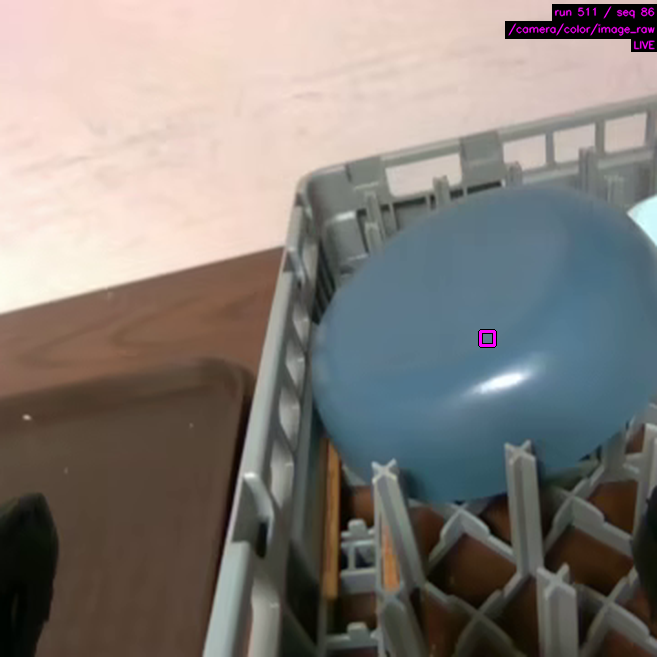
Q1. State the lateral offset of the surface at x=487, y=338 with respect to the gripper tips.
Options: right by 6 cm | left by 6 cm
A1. right by 6 cm

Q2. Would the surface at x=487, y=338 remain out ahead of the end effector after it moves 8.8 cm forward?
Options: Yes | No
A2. Yes

